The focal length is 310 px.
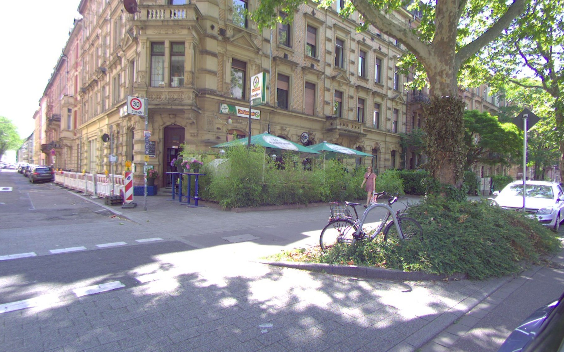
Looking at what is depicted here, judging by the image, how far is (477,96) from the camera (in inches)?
1681

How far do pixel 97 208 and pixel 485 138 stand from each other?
88.8ft

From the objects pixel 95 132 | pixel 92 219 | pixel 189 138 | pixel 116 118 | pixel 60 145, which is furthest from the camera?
pixel 60 145

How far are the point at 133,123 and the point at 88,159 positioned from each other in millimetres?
14801

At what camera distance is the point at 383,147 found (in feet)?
90.5

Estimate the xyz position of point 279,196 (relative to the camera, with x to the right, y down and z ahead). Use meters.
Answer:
(-0.09, 0.76, 12.03)

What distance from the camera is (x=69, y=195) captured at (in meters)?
16.0

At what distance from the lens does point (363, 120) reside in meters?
25.9

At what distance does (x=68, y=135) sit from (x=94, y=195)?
2465cm

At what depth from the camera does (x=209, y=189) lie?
10.8 m

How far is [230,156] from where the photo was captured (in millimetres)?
11059

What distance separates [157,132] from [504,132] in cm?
2579

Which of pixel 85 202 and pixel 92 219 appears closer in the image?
pixel 92 219

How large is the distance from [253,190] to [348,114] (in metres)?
15.3

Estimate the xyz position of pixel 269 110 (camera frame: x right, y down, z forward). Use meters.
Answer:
(-0.73, -3.77, 18.55)

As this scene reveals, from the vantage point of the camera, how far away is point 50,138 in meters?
52.7

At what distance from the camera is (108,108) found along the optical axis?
20.8 metres

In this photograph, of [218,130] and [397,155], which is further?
[397,155]

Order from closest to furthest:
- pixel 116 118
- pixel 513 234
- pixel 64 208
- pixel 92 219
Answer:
pixel 513 234, pixel 92 219, pixel 64 208, pixel 116 118

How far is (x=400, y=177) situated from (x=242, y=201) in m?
13.6

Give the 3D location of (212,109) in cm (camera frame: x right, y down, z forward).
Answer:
(-362, -335, 1613)

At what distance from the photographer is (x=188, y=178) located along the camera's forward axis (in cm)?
1216
